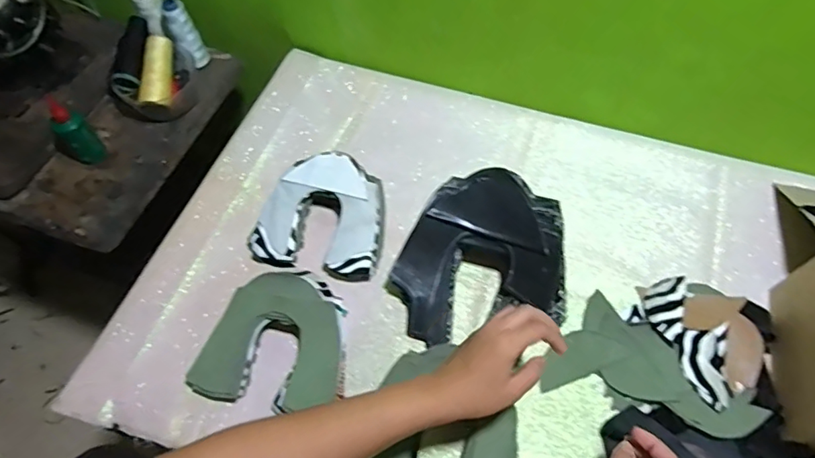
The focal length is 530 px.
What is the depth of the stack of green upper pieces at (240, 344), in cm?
61.6
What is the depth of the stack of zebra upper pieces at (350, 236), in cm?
69.0
